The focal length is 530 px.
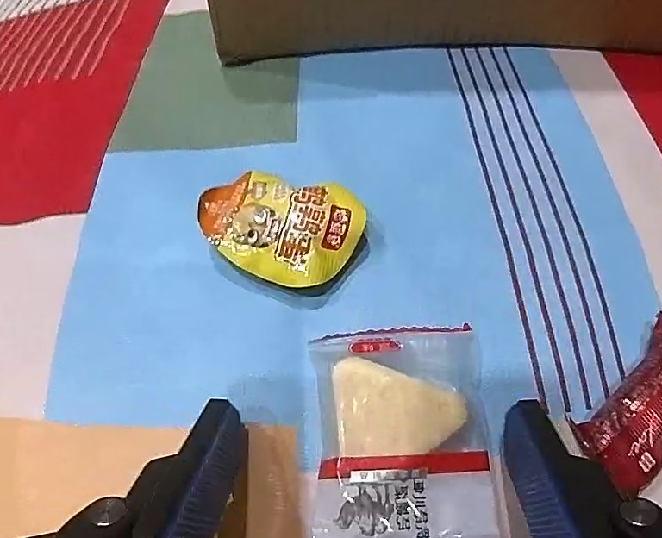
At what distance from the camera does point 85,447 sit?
12.4 cm

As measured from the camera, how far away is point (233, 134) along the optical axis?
0.185 meters

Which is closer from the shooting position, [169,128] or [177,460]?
[177,460]

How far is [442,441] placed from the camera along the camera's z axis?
0.382 feet

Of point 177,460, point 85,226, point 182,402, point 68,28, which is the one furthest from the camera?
point 68,28

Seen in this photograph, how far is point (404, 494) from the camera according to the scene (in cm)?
11.2

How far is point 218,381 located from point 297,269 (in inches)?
1.43

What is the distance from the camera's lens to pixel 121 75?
21.2 centimetres

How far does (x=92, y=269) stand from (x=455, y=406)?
0.376 ft

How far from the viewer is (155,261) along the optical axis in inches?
6.12

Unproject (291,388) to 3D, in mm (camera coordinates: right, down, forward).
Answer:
(-10, 30, 133)

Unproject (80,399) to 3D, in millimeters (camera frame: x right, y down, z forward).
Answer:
(-70, 36, 132)

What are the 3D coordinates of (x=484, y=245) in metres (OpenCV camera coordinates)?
(0.046, -0.007, 0.155)

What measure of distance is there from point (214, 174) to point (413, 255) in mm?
72

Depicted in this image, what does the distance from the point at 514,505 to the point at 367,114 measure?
140 mm

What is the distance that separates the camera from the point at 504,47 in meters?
0.214

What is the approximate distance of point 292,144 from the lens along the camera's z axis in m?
0.181

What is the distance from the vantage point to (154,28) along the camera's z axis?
23.3 centimetres

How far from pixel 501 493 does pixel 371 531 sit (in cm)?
3.3

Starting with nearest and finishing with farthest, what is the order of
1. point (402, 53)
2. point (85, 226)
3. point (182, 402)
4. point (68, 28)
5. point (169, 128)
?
point (182, 402)
point (85, 226)
point (169, 128)
point (402, 53)
point (68, 28)

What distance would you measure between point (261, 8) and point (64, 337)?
13.7 cm

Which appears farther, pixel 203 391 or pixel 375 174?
pixel 375 174

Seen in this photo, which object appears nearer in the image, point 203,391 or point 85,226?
point 203,391
